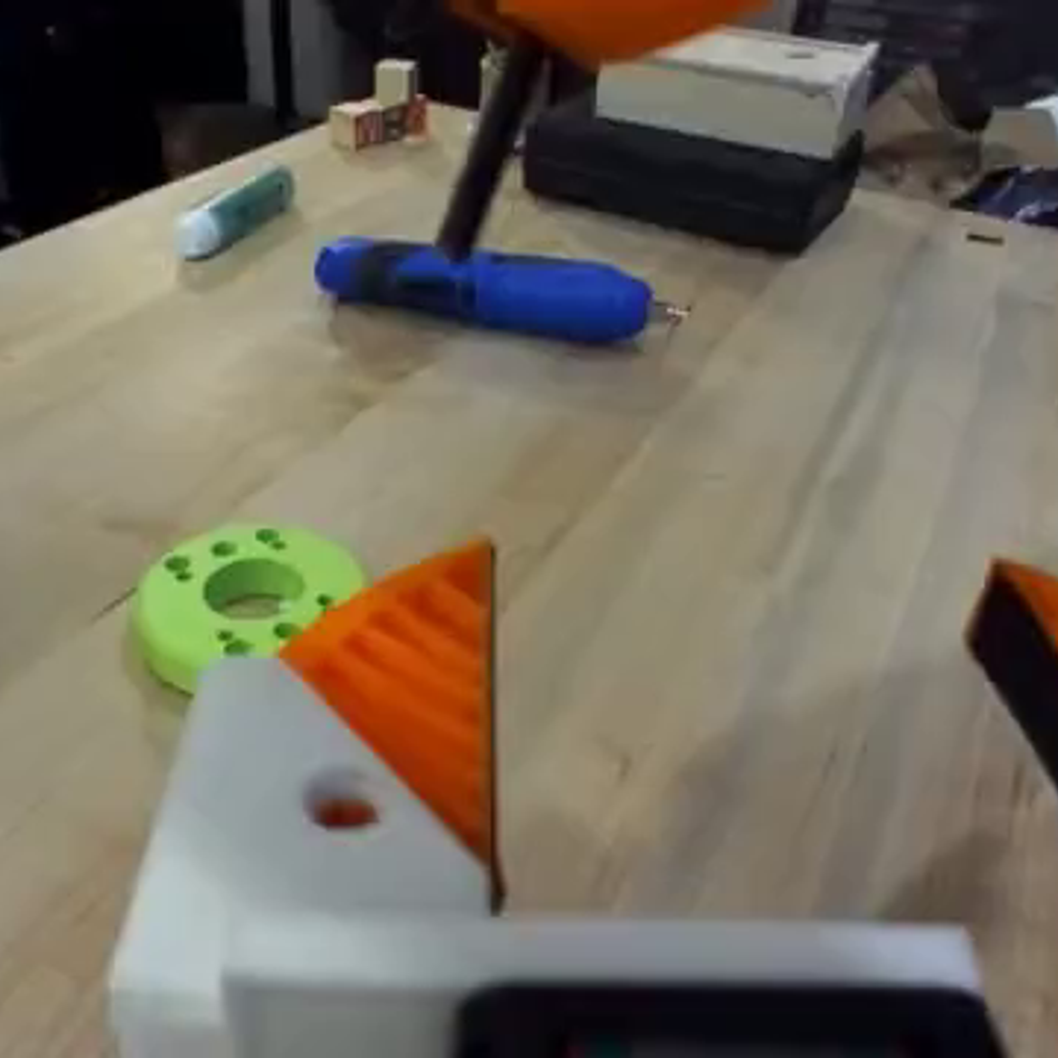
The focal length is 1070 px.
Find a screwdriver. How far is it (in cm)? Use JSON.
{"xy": [565, 298], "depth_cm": 61.7}
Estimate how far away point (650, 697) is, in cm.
40.4
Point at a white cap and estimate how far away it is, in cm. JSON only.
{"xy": [201, 233], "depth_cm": 70.2}
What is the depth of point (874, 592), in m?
0.464
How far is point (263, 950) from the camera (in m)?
0.102
